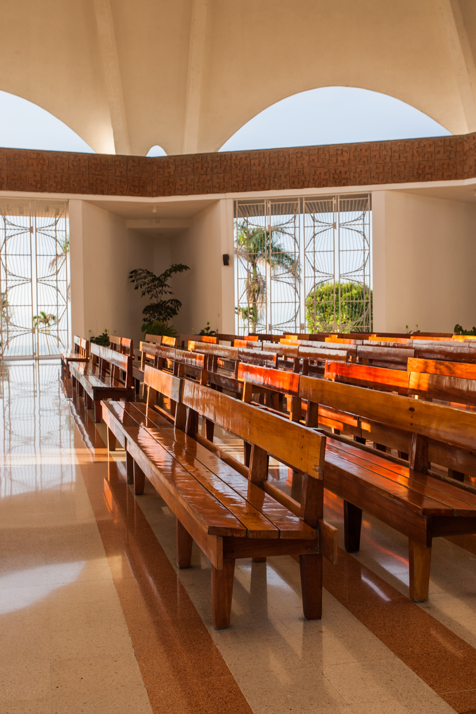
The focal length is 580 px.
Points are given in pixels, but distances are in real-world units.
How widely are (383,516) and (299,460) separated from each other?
450mm

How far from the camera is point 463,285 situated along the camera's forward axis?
42.1 feet

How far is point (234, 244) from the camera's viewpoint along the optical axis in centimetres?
1253

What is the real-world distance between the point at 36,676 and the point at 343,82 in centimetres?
1444

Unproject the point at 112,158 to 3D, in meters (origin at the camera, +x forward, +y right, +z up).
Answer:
(12.48, -2.70, 4.26)

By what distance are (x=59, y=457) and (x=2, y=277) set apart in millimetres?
9271

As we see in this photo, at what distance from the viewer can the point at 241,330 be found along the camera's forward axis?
12.7m

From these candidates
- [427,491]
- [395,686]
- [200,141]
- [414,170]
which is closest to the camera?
[395,686]

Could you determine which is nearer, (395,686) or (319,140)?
(395,686)

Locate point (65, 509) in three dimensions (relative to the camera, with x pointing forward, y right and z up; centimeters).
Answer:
(319, -95, -83)

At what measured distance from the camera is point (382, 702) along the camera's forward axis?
5.06ft

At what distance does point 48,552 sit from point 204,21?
42.7ft

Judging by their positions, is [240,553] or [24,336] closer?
[240,553]

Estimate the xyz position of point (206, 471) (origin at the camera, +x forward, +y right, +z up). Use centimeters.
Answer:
(250, -14, -49)

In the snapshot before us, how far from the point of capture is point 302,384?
2969 mm

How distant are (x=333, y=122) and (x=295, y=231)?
416cm

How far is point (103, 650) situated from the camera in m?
1.81

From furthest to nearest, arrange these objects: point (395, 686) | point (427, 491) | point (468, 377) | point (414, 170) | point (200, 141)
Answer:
1. point (200, 141)
2. point (414, 170)
3. point (468, 377)
4. point (427, 491)
5. point (395, 686)

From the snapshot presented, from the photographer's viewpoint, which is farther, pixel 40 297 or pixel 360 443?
pixel 40 297

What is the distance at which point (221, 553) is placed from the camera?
1803 mm

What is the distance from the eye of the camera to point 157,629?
6.36 feet

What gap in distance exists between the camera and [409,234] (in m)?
12.0

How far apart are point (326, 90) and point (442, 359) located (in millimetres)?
11521
